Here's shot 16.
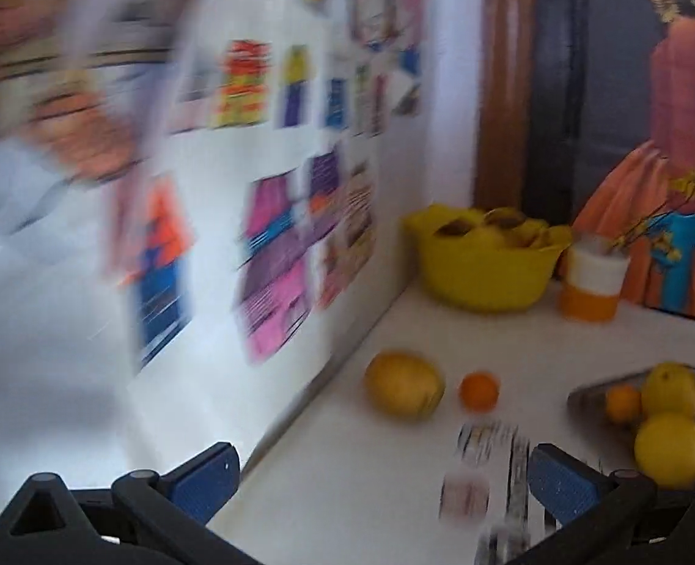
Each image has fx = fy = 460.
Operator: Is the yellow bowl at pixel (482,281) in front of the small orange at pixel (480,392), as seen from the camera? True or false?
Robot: false
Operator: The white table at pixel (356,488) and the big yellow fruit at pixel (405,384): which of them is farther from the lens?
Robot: the big yellow fruit
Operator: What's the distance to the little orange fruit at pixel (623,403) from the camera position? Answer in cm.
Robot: approximately 31.7 centimeters
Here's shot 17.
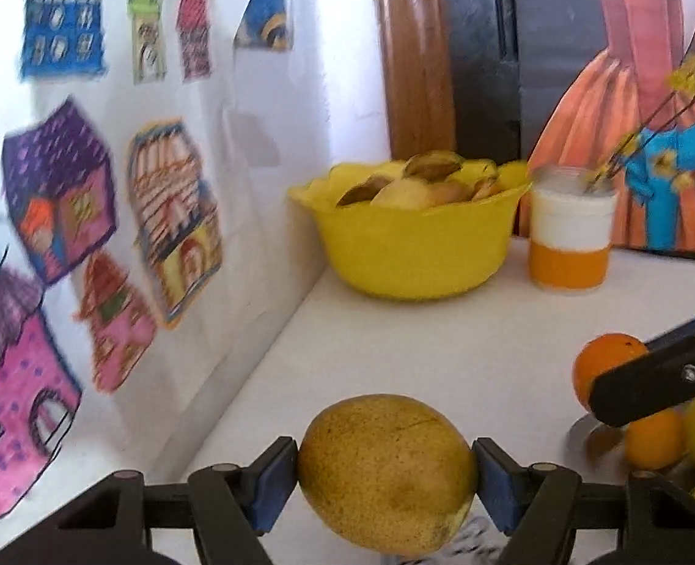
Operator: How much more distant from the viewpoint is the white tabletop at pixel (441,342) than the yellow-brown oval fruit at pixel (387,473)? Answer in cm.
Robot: approximately 20.9 centimeters
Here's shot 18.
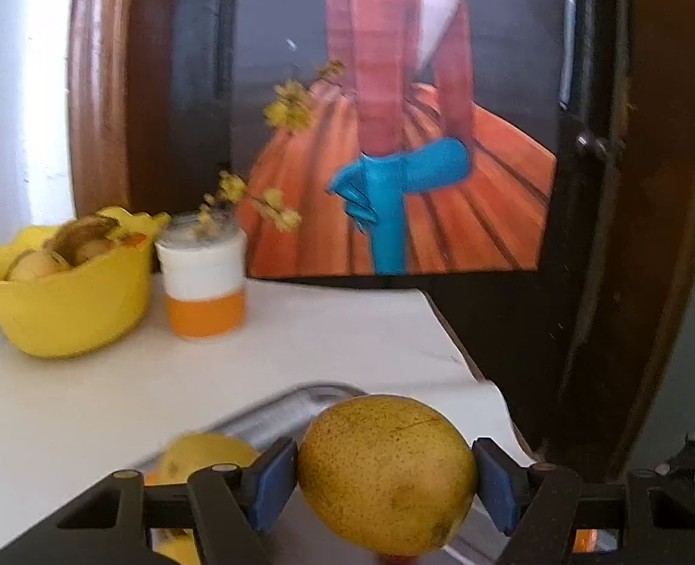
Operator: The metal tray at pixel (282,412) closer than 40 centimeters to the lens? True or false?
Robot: true
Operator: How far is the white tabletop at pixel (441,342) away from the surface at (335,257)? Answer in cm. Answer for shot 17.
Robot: approximately 12.0 centimeters
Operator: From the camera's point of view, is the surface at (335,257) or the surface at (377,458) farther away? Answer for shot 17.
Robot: the surface at (335,257)
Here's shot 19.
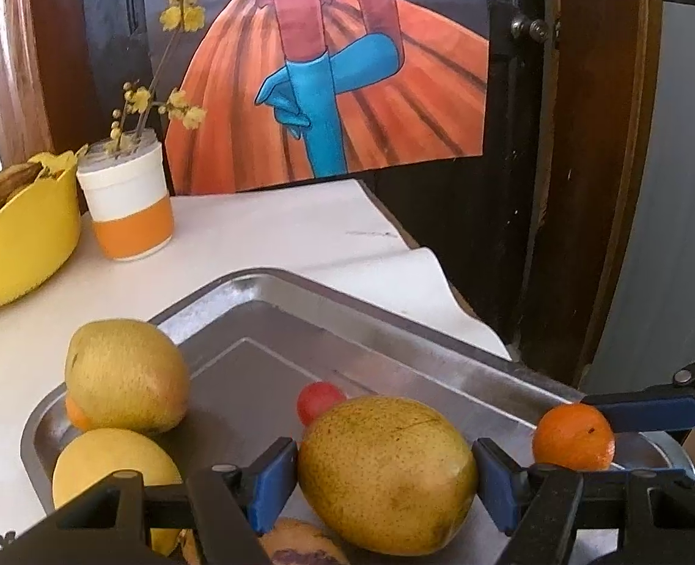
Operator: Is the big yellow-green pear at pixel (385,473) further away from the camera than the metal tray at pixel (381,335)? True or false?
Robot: false
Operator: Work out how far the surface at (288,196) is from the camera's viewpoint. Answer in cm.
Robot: approximately 47.9 centimeters
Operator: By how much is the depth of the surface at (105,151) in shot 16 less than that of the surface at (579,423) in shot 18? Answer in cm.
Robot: 76.5 centimeters
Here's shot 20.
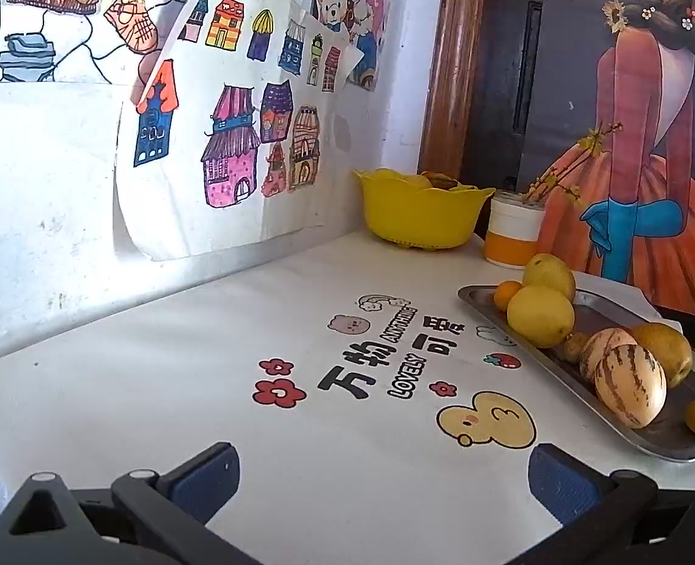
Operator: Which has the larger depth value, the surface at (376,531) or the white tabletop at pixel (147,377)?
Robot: the white tabletop at pixel (147,377)
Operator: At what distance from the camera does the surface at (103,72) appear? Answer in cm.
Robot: approximately 24.4 centimeters
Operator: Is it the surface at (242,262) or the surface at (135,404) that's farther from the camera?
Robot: the surface at (242,262)
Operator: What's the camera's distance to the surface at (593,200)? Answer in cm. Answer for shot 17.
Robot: approximately 33.5 centimeters
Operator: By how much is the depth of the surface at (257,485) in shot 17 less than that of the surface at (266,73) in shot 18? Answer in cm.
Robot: 55.5 centimeters
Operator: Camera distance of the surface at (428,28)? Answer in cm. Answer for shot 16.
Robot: approximately 54.4 centimeters
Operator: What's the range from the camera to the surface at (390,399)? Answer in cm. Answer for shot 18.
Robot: approximately 14.7 centimeters
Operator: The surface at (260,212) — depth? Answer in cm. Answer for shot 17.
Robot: approximately 34.4 centimeters
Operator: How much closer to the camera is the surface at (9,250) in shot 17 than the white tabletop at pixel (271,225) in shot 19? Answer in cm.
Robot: 28.8 centimeters
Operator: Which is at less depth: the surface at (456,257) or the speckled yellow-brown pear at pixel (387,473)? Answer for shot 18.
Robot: the speckled yellow-brown pear at pixel (387,473)
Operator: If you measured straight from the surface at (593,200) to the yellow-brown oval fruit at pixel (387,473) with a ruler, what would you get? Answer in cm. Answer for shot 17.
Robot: approximately 31.4 centimeters
